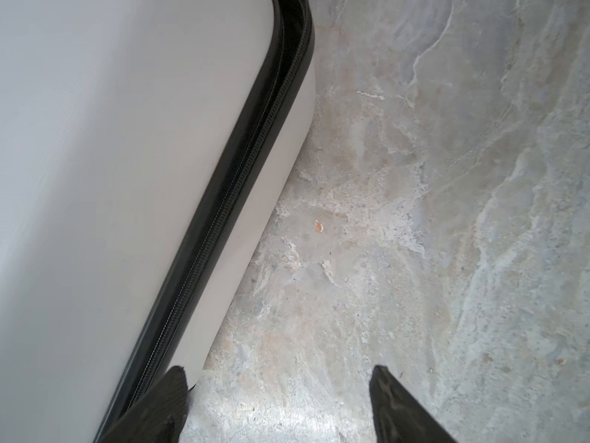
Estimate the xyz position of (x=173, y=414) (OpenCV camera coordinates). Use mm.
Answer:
(-37, 55, 69)

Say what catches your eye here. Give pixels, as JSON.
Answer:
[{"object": "black zipper band", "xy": [237, 192]}]

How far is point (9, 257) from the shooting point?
64mm

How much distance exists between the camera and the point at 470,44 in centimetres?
24.0

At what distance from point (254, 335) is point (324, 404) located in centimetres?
9.0

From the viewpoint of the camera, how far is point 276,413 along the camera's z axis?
238 mm

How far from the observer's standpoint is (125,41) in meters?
0.071

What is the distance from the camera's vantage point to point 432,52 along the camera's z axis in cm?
24.7

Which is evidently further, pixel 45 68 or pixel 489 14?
pixel 489 14

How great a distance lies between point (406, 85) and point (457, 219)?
0.124 metres

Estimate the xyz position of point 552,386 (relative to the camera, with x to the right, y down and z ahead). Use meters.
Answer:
(0.190, 0.115, 0.195)

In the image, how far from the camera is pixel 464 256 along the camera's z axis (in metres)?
0.219

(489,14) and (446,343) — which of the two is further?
(489,14)

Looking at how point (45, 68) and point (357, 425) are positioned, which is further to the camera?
point (357, 425)

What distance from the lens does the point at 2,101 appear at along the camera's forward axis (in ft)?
0.210

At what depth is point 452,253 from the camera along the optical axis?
8.73 inches

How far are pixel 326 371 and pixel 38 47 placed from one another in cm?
26.5

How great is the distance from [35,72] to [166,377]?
9.0 centimetres
